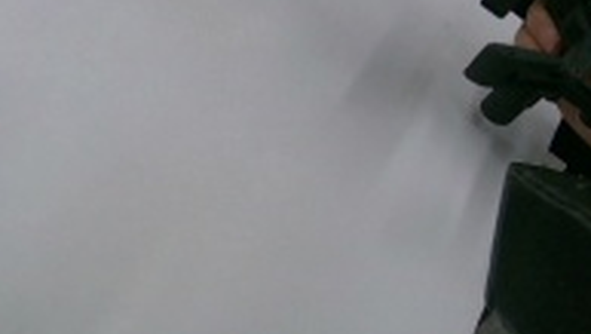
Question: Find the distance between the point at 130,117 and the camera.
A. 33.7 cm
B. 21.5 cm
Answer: A

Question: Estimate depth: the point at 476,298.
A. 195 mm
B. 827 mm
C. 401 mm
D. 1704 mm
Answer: C

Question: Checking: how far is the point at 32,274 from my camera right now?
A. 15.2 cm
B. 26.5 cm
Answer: B

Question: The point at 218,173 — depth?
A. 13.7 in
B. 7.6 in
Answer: A

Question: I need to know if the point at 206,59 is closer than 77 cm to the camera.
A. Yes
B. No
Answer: A

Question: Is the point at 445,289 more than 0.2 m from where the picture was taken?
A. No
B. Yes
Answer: B

